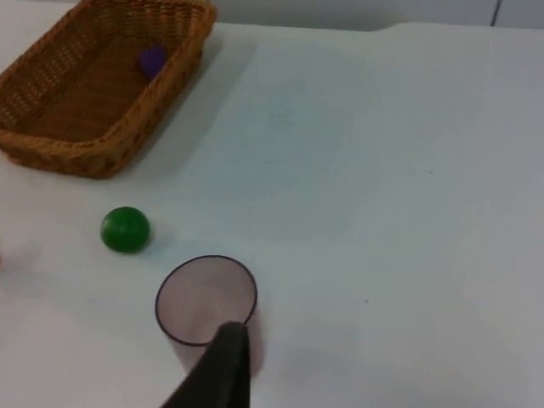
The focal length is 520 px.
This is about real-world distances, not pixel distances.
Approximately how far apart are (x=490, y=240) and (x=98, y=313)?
359 mm

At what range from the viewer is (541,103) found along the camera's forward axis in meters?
0.60

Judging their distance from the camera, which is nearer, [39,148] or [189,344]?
[189,344]

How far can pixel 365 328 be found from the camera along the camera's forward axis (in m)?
0.43

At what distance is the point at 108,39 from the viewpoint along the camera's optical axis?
737mm

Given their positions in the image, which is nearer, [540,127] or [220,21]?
[540,127]

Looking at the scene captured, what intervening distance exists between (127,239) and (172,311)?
137 millimetres

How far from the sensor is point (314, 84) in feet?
2.14

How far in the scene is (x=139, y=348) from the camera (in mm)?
433

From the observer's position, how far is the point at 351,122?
599mm

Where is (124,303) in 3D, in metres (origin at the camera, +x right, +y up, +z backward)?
(-0.130, -0.075, -0.462)

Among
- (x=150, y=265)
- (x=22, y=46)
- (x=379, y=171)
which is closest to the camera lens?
(x=150, y=265)

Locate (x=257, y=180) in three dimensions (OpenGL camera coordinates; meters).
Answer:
(-0.014, 0.041, -0.549)

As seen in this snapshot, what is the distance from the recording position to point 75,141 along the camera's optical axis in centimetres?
60.5

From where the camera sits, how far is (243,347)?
0.10 m

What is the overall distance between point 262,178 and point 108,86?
0.27m

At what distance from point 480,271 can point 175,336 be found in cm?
27.1

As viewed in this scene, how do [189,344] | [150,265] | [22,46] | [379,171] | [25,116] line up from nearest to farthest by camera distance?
[189,344] → [150,265] → [379,171] → [25,116] → [22,46]

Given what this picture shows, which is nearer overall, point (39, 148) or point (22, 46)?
point (39, 148)

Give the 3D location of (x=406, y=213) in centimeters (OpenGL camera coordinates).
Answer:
(13.2, 0.5, -50.7)

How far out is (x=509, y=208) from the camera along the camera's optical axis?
502mm

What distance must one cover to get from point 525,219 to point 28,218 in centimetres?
49.0

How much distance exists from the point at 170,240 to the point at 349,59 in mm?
353
